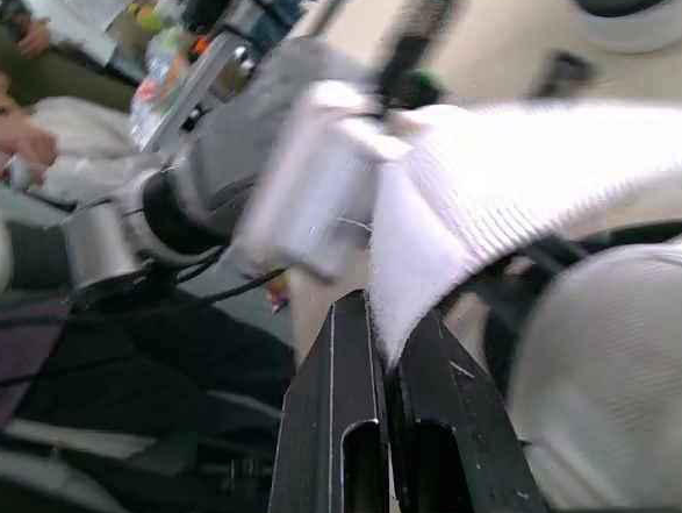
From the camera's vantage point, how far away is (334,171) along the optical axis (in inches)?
4.55

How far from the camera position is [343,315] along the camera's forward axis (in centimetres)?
7.9

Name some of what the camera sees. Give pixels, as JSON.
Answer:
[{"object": "white strap", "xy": [521, 170]}]

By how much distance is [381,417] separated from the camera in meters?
0.06

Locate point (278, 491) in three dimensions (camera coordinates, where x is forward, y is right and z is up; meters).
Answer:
(0.056, -0.008, -0.030)

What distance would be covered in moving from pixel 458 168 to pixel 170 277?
0.897ft

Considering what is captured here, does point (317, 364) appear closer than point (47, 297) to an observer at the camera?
Yes

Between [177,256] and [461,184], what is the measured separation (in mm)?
254

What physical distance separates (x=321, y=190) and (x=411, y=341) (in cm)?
5.8

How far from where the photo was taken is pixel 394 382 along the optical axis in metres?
0.07

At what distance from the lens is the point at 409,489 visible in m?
0.06

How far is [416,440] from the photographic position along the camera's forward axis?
60 mm

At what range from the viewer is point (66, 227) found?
296 millimetres

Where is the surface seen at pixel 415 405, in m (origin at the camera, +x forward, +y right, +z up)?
(0.061, 0.010, -0.020)

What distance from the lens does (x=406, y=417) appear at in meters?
0.06

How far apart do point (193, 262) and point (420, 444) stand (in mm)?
260
